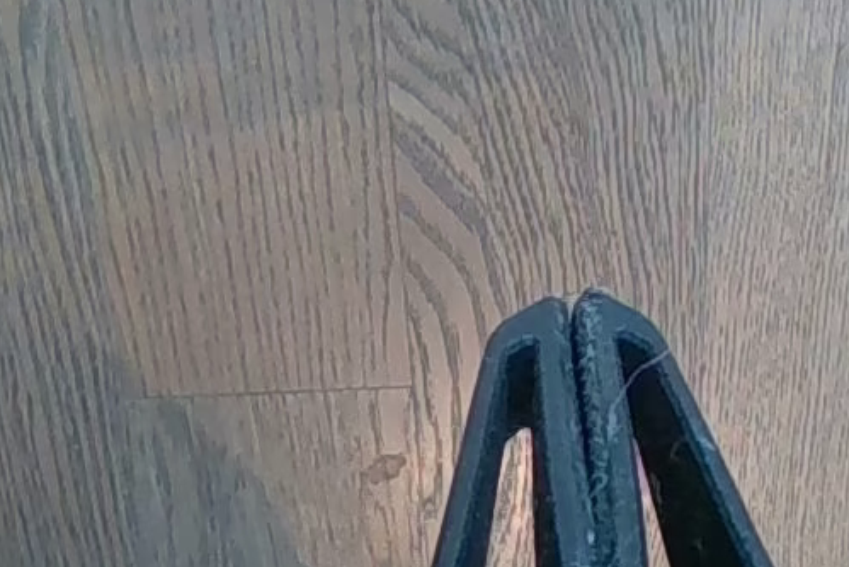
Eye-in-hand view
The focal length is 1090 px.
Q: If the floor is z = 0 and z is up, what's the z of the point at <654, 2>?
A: 0.0 cm.
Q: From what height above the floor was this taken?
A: 43.3 cm.
